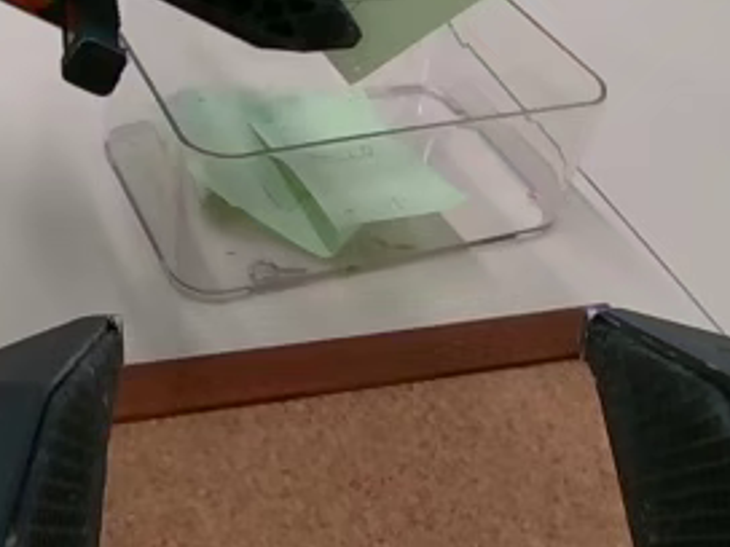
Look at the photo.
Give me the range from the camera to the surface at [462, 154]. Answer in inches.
approx. 14.9 inches
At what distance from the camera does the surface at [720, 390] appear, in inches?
approx. 3.1 inches
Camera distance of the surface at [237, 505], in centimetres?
approx. 25.3 centimetres
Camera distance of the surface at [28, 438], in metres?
approx. 0.070 metres
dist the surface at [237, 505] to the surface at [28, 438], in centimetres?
approx. 18.9 centimetres
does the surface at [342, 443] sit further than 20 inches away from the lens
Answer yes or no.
no
